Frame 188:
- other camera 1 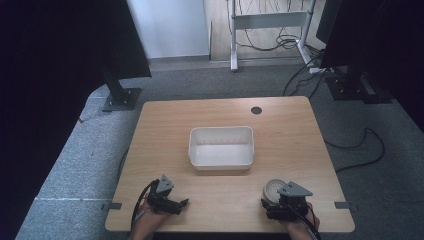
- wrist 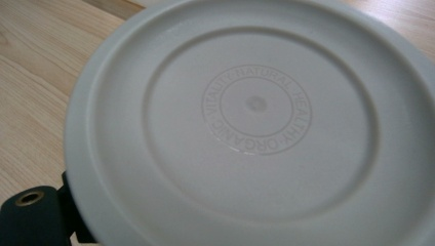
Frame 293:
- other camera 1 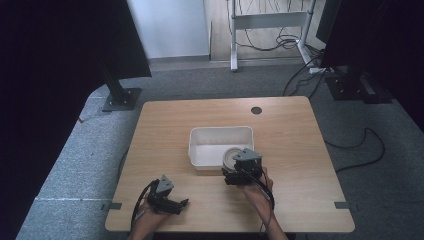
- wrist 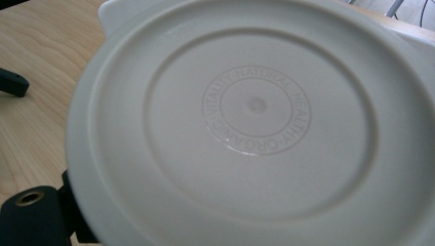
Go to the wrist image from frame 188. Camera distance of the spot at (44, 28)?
roughly 23.0cm

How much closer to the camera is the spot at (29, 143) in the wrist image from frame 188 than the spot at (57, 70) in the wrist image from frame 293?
10.0cm

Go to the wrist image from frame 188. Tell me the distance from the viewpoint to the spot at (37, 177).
roughly 14.6cm

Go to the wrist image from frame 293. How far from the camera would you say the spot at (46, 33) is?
roughly 30.1cm

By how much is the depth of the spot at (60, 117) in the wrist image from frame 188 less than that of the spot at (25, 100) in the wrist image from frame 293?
6.1cm

